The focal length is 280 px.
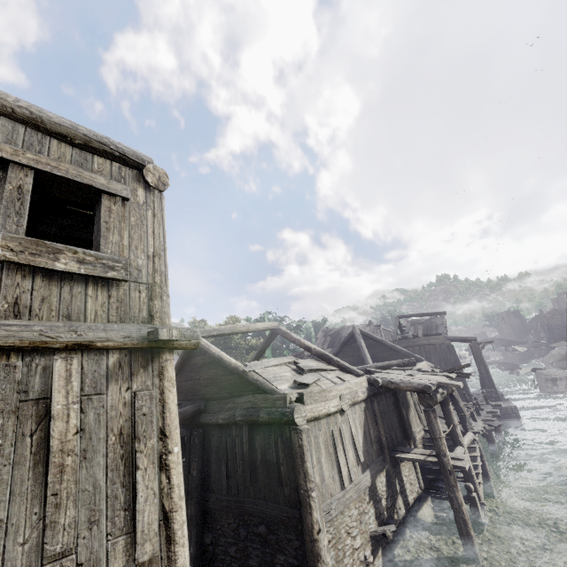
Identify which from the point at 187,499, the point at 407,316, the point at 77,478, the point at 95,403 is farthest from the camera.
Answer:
the point at 407,316

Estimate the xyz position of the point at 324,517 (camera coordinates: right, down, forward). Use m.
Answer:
(1.10, 6.26, 7.58)

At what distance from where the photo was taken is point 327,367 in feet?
39.1

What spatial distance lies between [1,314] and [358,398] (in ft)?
34.6

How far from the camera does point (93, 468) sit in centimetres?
282

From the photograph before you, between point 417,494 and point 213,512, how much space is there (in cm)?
833

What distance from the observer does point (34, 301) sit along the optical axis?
117 inches

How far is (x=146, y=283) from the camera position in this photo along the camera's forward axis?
3.84m

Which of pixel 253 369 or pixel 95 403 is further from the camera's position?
pixel 253 369

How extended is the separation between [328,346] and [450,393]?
20698 millimetres

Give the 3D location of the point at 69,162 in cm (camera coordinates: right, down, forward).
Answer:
(-281, -159, 372)

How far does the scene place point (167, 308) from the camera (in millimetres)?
3922

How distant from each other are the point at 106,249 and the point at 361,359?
20.7m

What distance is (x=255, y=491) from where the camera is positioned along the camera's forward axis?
27.7 ft

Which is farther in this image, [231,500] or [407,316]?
[407,316]

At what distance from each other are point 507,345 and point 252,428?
299ft

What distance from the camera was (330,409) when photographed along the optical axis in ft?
30.2

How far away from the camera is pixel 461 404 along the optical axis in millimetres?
13477

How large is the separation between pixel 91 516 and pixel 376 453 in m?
10.4

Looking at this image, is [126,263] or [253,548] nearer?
[126,263]

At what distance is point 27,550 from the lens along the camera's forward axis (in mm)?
2359

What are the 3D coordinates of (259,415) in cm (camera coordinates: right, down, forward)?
(-76, 409, 882)

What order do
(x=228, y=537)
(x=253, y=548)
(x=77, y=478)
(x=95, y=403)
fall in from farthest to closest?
(x=228, y=537) → (x=253, y=548) → (x=95, y=403) → (x=77, y=478)
